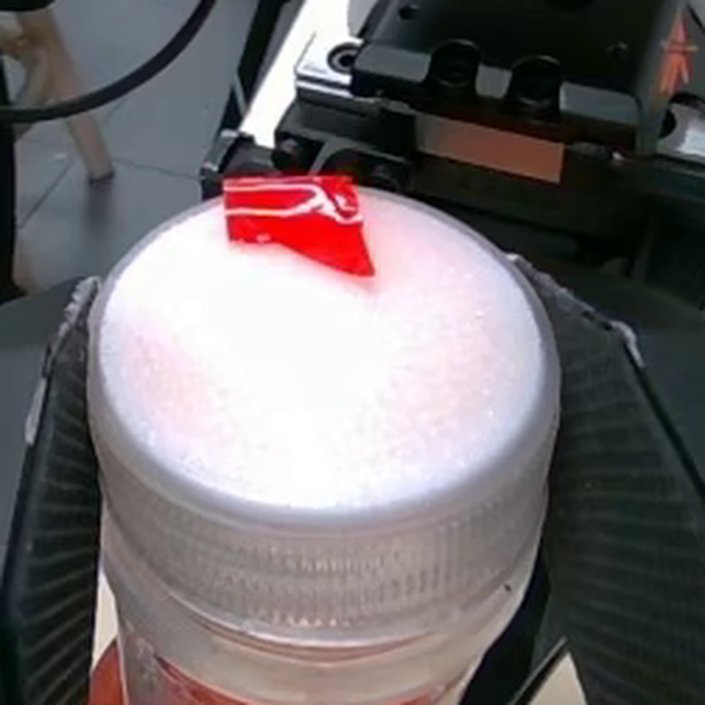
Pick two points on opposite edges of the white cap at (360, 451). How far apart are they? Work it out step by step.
True span ≈ 3.3 cm
Edge pixels: (99, 451), (549, 451)
Apparent span = 549 - 99 = 450 px
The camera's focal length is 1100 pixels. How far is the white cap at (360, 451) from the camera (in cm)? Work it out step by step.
Distance from the camera = focal length × true span / apparent span = 1100 × 3.3 / 450 = 8.1 cm
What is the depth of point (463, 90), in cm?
12.8
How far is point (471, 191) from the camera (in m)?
0.14
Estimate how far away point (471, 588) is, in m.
0.08
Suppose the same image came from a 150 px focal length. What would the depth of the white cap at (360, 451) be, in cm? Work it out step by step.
Distance from the camera = focal length × true span / apparent span = 150 × 3.3 / 450 = 1.1 cm
